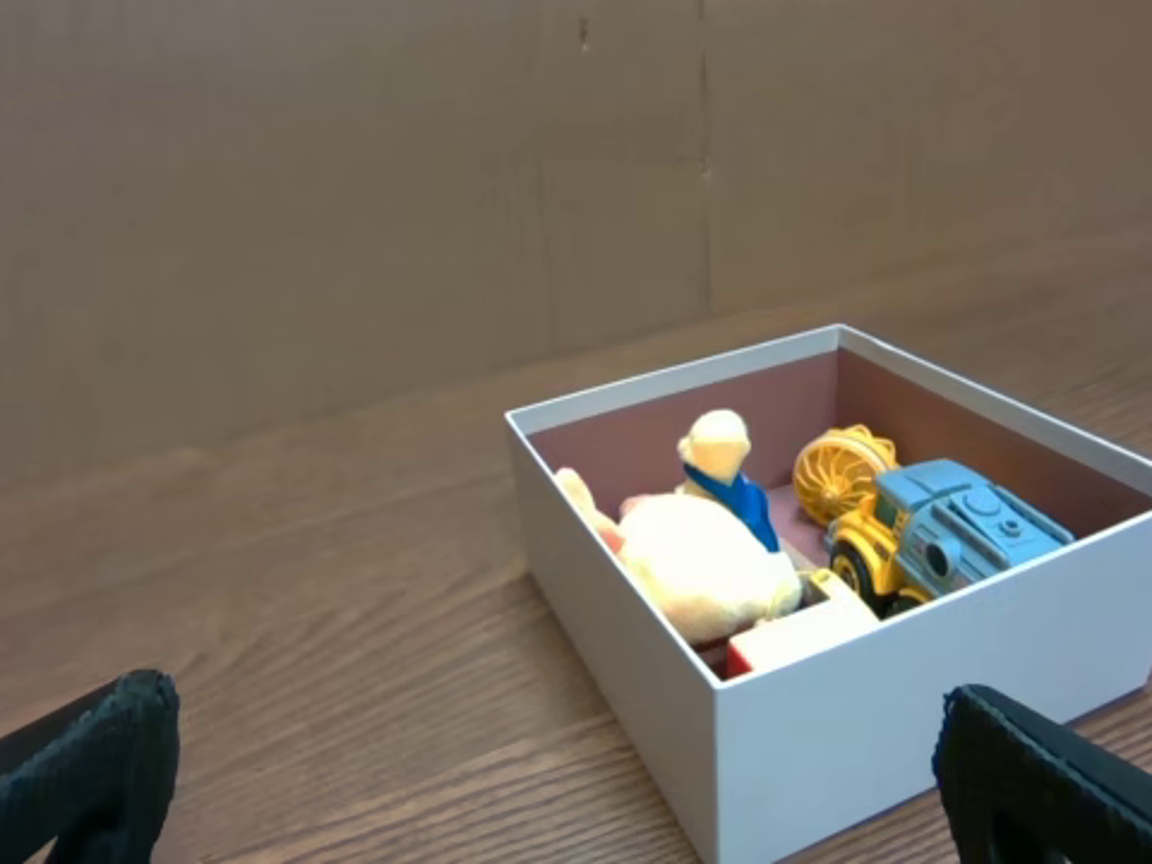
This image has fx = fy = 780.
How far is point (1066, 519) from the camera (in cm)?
31.0
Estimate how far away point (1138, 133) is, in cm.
78.6
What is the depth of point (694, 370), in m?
0.387
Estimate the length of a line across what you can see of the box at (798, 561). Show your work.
Actual size ≈ 21.2 cm
Edge pixels: (588, 663), (1075, 429)
Apparent size = √((1075 − 588)² + (663 − 429)²) = 540 px
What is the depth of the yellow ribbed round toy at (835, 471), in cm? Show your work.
Actual size ≈ 5.0 cm
Edge pixels: (803, 504), (872, 435)
Apparent size = √((872 − 803)² + (504 − 435)²) = 98 px
Depth = focal length × actual size ÷ apparent size = 780 × 5.0 ÷ 98 = 39.8 cm
